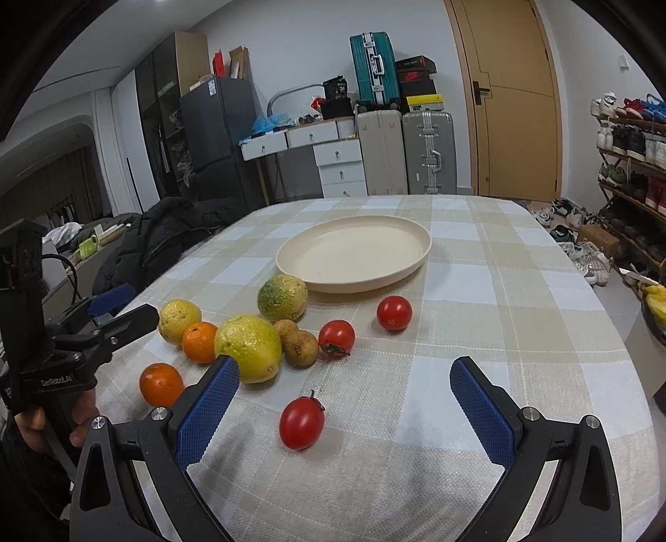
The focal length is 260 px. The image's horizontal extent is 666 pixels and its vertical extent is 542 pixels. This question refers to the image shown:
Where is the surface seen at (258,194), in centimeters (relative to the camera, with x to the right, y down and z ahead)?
(-83.8, -90.5, 225.0)

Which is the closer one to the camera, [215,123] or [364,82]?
[364,82]

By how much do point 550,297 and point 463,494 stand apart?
0.714 feet

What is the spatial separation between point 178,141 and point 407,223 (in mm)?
3057

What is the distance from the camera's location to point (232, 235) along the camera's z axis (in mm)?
525

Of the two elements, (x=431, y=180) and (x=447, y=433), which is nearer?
(x=447, y=433)

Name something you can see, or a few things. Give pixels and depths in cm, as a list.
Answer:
- worktop [521,333]: 18.0 cm
- plum tomato [301,422]: 12.8 cm

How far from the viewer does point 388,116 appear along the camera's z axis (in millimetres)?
1460

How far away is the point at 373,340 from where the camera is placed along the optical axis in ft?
0.685

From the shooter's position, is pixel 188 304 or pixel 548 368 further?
pixel 188 304

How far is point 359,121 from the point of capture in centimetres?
152.7

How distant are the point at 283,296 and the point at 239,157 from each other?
228.3 cm

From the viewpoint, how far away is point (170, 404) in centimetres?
15.2

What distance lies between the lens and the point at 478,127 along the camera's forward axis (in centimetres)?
170.6

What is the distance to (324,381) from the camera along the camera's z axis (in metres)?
0.179

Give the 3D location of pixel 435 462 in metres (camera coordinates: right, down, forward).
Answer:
(0.051, 0.099, 0.115)

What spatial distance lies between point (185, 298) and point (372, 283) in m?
0.270

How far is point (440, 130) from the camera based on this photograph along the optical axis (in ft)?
4.581
